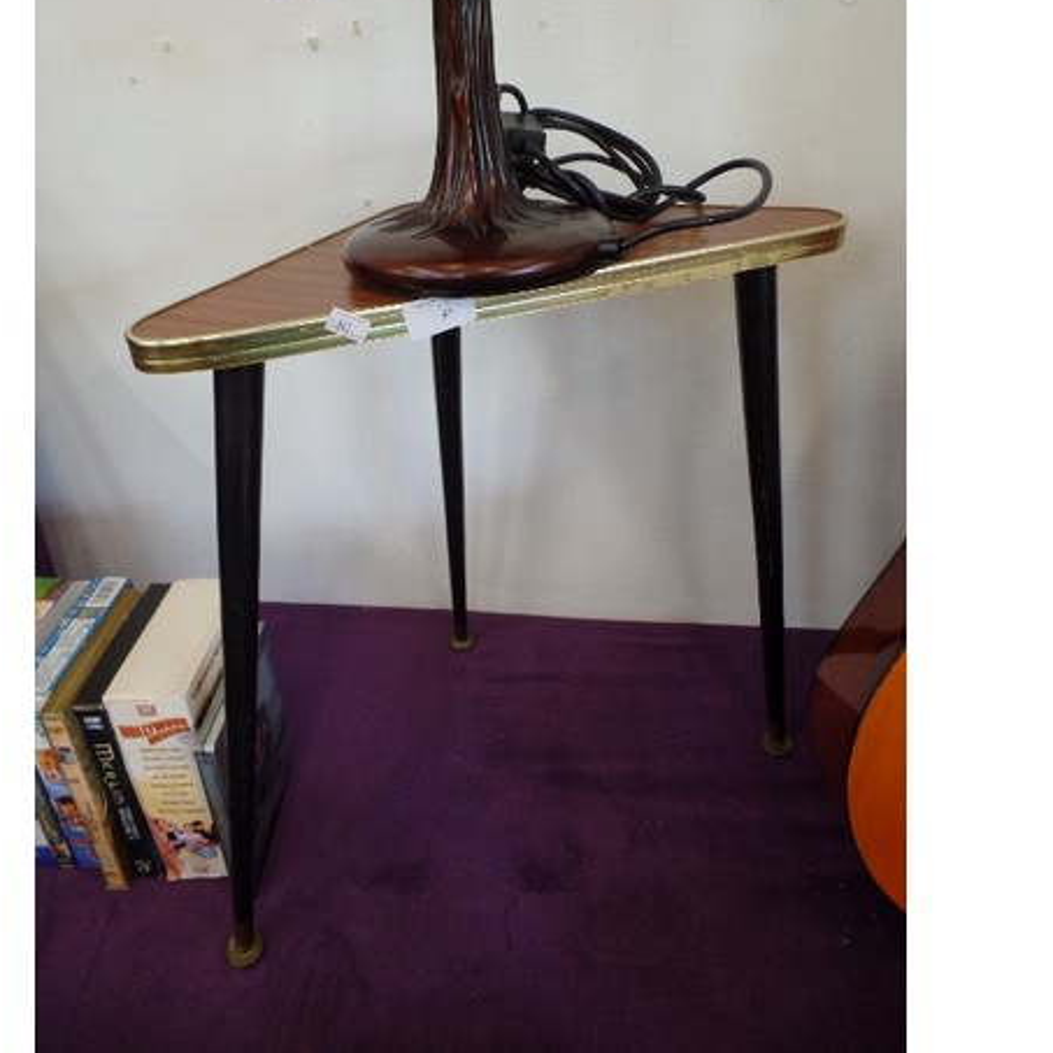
The distance from the tapered black table leg @ 242,621 to the brass edged table top @ 328,284 is 225 millimetres.
The width of the side table is 434 millimetres.
The camera is separated from the side table by 655 millimetres.
From where the picture was taken, the brass edged table top is about 726 millimetres away.
Lengthwise, the brass edged table top comes in at around 445 millimetres.
The estimate for the length of the tapered black table leg @ 242,621 is 377 millimetres.
